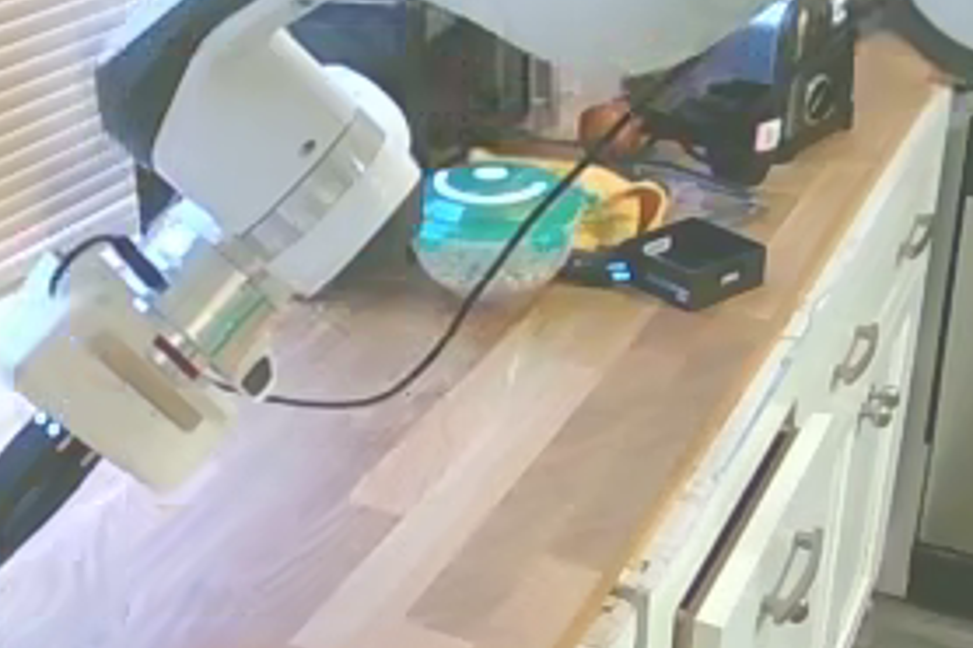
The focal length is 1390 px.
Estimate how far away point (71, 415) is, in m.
0.744
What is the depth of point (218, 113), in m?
0.660
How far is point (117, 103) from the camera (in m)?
0.663
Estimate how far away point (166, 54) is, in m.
0.646
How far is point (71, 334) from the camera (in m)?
0.708
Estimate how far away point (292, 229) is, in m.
0.680
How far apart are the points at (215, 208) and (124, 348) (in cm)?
10.9
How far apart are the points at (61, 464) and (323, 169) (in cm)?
23.3
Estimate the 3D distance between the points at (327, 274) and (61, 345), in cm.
14.1
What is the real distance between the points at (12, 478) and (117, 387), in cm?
7.7
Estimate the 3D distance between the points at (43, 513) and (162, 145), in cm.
23.7
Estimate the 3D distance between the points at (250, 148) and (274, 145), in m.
0.012
